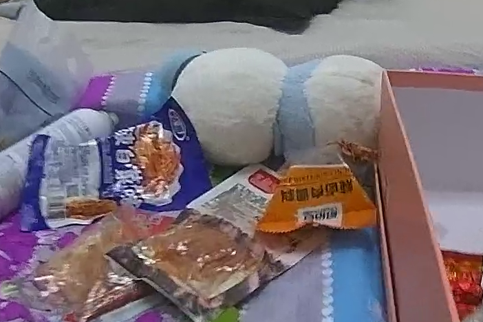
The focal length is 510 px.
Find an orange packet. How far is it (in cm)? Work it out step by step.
Location: (313, 195)
Edge pixels: (269, 200), (367, 195)
Apparent size = sqrt((367 - 269)^2 + (200 - 195)^2) = 98 px
Actual size: about 7.8 cm
Depth = focal length * actual size / apparent size = 510 * 7.8 / 98 = 40.6 cm
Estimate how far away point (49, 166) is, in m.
0.46
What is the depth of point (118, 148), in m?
0.47
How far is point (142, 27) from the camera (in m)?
0.74
